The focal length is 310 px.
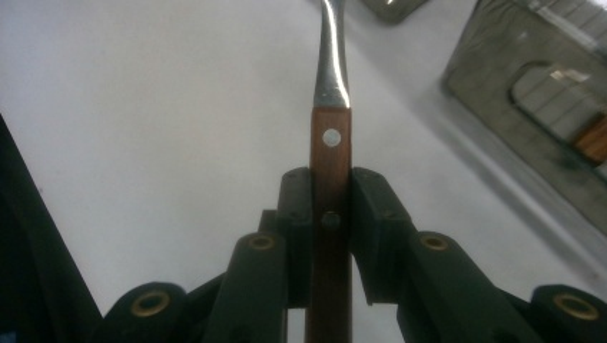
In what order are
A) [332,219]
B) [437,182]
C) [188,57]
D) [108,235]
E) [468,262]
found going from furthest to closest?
[188,57]
[108,235]
[437,182]
[332,219]
[468,262]

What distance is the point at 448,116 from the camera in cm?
17.8

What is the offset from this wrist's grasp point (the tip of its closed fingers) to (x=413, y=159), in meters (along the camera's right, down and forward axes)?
(0.053, -0.014, 0.064)

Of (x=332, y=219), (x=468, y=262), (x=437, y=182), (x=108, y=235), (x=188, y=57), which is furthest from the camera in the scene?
(x=188, y=57)

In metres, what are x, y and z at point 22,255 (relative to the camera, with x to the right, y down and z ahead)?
(-0.180, 0.054, 0.198)

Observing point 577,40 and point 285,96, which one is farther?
point 285,96

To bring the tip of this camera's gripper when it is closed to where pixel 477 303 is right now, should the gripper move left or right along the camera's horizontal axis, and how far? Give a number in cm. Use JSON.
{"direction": "right", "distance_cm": 2.0}

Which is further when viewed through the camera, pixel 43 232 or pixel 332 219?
pixel 43 232

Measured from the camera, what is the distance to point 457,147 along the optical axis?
0.173 metres

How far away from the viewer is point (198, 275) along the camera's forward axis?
17.9 cm

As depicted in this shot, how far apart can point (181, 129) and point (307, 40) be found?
101 mm

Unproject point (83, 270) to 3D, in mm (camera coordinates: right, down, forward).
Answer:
(-135, 61, 190)

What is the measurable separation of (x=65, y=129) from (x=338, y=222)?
0.224 metres

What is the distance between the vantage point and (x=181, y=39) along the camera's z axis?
220mm

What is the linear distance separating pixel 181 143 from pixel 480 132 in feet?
0.589

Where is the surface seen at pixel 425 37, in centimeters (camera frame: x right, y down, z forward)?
(7.6, -8.3, 19.2)

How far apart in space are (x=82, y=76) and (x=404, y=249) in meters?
0.257

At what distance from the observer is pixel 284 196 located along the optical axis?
81 millimetres

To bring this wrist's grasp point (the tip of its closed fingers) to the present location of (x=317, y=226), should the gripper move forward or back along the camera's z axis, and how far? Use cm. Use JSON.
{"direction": "back", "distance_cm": 2.6}

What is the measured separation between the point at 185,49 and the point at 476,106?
19.0 cm

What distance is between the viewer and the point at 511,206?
0.162m

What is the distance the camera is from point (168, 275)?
18.1 centimetres

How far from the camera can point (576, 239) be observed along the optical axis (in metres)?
0.154

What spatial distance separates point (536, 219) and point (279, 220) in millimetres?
153

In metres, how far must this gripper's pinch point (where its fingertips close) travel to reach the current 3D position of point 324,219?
0.027

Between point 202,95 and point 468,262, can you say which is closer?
point 468,262

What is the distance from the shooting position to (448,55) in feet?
0.613
